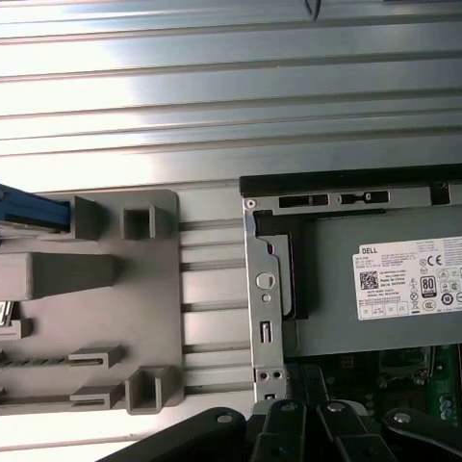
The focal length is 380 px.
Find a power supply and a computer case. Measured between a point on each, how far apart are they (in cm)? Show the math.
Power supply: pixel (405, 280), depth ≈ 21.7 cm
Computer case: pixel (263, 288), depth ≈ 20.2 cm
Difference across the image ≈ 8.1 cm
Depth difference = 21.7 − 20.2 = 1.5 cm
Straight-line distance = √(difference across the image² + depth difference²) = √(8.1² + 1.5²) = 8.2 cm
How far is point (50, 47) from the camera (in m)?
0.378
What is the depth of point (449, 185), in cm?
21.1
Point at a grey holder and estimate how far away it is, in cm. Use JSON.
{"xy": [154, 288], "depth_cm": 36.6}
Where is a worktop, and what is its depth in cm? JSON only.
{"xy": [259, 95], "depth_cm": 38.0}
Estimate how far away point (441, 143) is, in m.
0.382
